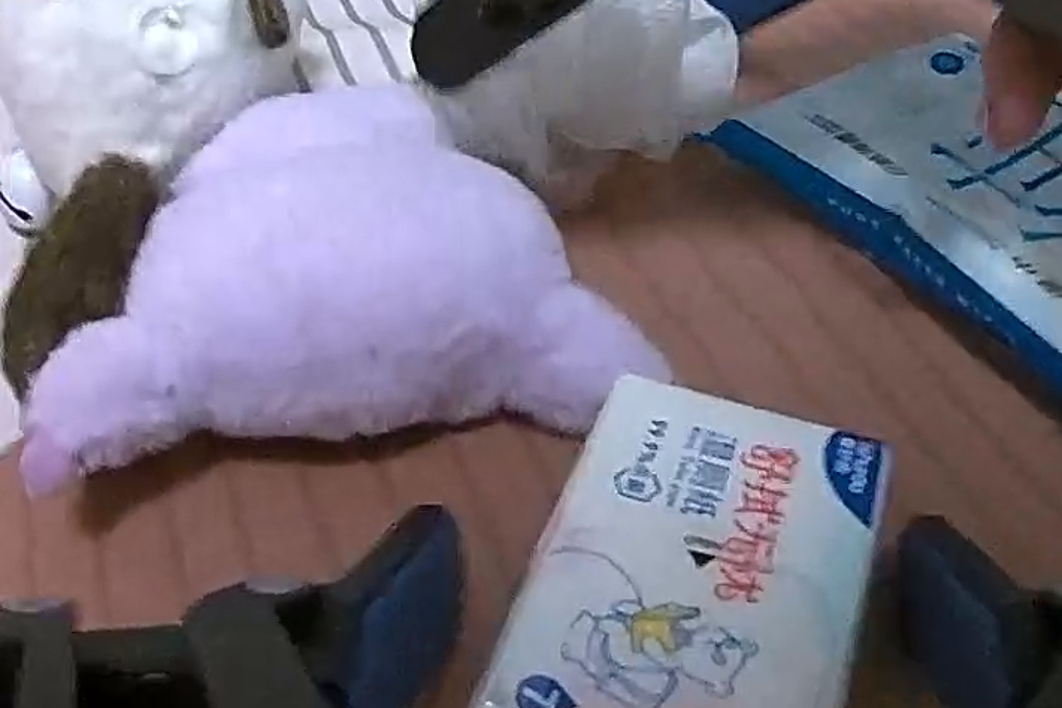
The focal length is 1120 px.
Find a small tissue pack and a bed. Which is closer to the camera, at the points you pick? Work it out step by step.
Small tissue pack: at (681, 641), depth ≈ 13.3 cm
Bed: at (300, 536), depth ≈ 16.9 cm
Depths: 13.3 < 16.9
Closer to the camera: small tissue pack
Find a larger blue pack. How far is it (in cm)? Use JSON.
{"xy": [1032, 268], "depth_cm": 20.1}
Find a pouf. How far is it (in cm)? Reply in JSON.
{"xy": [614, 73], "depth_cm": 22.2}
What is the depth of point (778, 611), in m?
0.137
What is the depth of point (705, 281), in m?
0.225
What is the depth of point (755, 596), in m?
0.139
